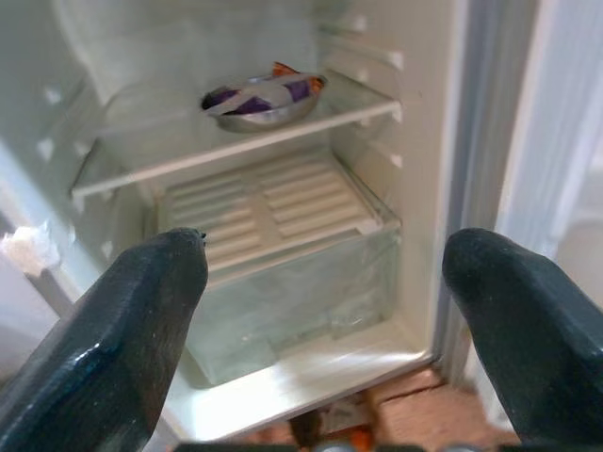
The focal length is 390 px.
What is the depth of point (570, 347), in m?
0.061
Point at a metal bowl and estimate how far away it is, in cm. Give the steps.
Pixel: (262, 121)
Edges: (222, 128), (315, 106)
Apparent span = √((315 - 222)² + (128 - 106)²) = 96 px
Physical span ≈ 11.2 cm
Distance = focal length · physical span / apparent span = 390 · 11.2 / 96 = 45.5 cm
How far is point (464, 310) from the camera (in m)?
0.097
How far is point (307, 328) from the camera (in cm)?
64.8
